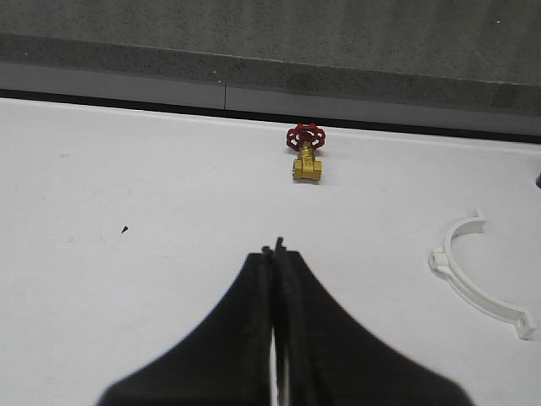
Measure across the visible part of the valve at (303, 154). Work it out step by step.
Real size ≈ 7.1 cm
Opposite edges: (302, 177), (306, 124)
Apparent size = √((306 − 302)² + (177 − 124)²) = 53 px
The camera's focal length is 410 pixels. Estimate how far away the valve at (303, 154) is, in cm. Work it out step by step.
Distance = focal length × real size ÷ apparent size = 410 × 7.1 ÷ 53 = 54.9 cm
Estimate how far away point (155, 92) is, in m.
0.590
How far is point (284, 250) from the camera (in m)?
0.126
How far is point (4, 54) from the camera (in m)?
0.551
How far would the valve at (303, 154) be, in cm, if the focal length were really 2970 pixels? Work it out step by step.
Distance = focal length × real size ÷ apparent size = 2970 × 7.1 ÷ 53 = 397.9 cm
